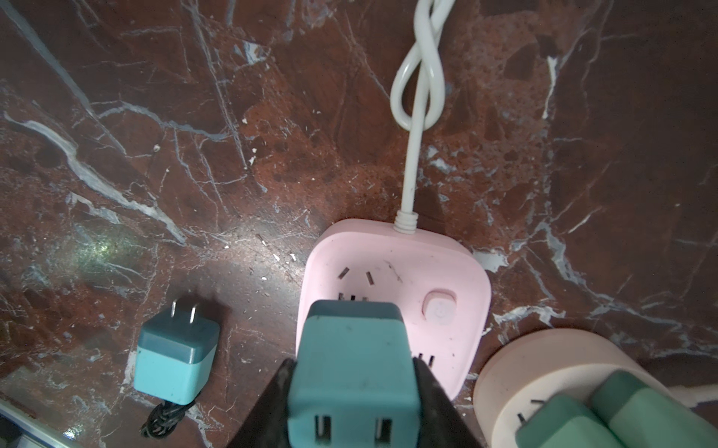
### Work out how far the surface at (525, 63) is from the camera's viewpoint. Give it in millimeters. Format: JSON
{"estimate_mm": 126}

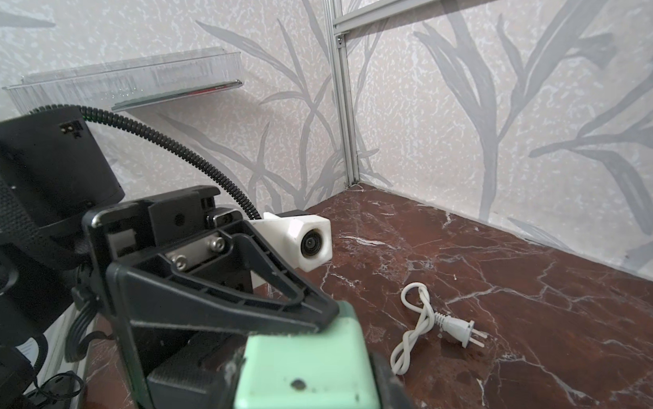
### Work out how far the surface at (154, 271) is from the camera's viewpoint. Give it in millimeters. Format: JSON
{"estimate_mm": 103}

